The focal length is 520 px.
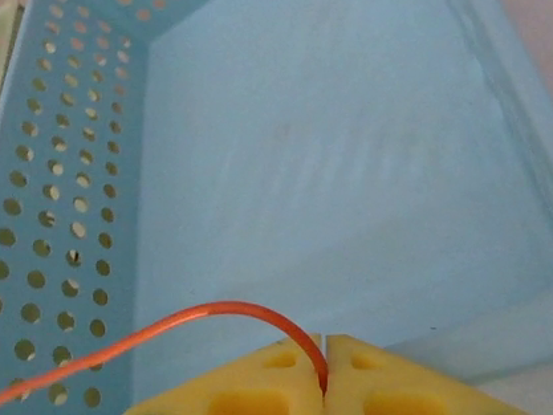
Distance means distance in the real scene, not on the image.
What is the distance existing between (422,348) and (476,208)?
0.100 m

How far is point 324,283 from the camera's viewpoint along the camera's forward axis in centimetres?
20.3

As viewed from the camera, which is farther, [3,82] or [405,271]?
[3,82]

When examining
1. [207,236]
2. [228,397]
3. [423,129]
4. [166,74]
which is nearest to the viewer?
[228,397]

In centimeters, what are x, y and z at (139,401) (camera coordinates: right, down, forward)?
(-5.7, 8.2, 23.1)

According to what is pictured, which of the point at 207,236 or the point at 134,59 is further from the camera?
the point at 134,59

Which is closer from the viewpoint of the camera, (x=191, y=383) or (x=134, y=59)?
(x=191, y=383)

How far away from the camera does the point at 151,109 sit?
0.322 metres

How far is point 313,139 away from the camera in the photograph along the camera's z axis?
23.6 cm

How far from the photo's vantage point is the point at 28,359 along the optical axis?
211 mm

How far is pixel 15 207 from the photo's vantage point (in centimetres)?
23.5

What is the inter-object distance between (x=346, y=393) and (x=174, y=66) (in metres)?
0.287

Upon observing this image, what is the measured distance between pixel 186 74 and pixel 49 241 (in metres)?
0.130

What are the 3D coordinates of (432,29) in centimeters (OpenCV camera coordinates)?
(6.8, -7.8, 21.9)

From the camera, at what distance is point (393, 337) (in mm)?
179

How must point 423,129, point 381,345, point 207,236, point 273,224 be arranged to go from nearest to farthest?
point 381,345 → point 423,129 → point 273,224 → point 207,236

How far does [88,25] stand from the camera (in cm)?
31.5

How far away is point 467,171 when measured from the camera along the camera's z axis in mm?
185

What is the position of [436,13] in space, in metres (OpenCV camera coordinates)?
(0.071, -0.086, 0.221)

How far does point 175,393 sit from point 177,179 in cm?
21.5

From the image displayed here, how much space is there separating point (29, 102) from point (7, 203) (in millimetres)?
58

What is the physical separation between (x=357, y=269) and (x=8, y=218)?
0.147m

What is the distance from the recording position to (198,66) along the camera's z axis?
0.311m
